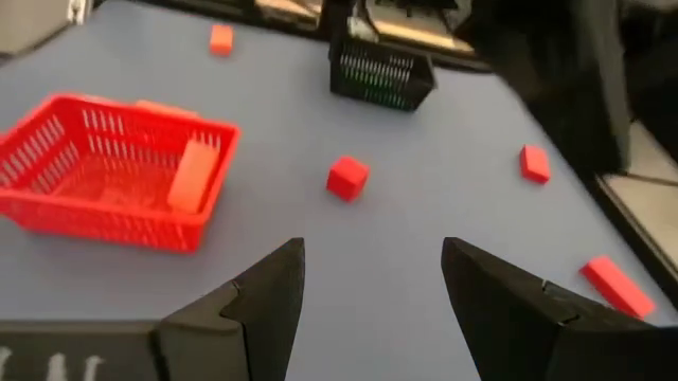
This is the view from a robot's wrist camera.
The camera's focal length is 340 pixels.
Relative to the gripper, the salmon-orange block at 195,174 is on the left.
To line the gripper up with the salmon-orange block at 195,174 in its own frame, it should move 12.9 cm to the left and 2.8 cm down.
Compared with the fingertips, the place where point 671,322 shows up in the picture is lower.
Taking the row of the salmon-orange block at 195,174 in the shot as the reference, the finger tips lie below it.
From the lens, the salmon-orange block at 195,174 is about 27.8 cm away.
